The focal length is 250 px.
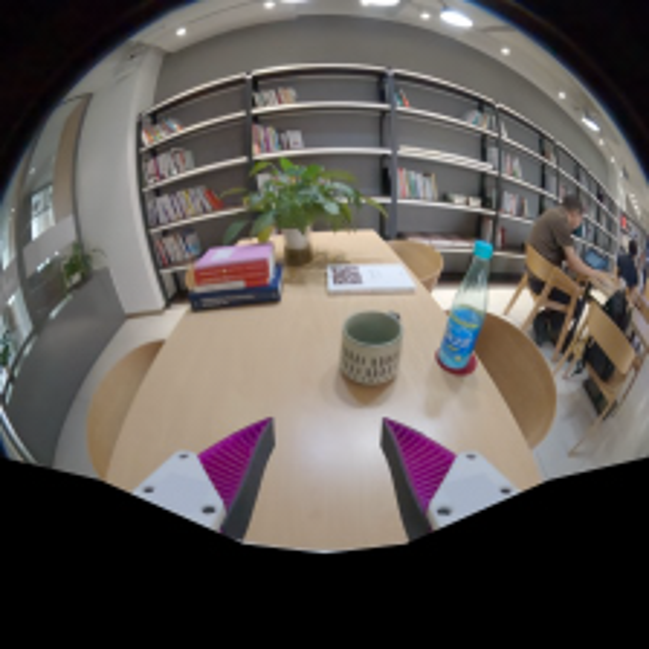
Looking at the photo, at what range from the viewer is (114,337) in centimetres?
185.5

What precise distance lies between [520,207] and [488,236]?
1.963 ft

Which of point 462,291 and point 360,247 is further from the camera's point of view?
point 360,247

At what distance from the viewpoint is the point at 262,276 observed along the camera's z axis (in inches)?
24.15

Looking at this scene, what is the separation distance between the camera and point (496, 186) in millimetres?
1618

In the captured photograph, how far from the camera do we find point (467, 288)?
346 millimetres

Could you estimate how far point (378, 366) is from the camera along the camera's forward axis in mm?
371

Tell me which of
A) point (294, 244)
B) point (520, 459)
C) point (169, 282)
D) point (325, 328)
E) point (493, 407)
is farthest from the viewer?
point (169, 282)

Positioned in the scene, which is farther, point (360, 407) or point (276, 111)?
point (276, 111)

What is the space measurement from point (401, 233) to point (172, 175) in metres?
2.144

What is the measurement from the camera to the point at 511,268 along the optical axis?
2446mm

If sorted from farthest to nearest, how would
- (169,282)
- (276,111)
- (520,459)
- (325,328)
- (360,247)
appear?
(169,282) > (276,111) > (360,247) > (325,328) > (520,459)

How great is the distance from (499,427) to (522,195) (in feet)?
9.777

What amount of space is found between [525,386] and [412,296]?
1.268 feet

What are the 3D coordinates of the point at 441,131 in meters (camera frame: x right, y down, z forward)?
(1.067, -1.764, 1.611)

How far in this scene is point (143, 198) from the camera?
1566 mm

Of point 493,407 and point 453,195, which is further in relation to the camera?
point 453,195

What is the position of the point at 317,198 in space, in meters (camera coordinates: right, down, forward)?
(-0.023, -0.342, 0.634)

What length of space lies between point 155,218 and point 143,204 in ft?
0.726

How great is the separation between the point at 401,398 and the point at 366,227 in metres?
2.096

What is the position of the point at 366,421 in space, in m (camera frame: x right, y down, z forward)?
(0.060, 0.143, 0.349)

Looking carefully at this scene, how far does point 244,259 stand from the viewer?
60.1 cm

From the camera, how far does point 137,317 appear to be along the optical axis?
2.135 metres
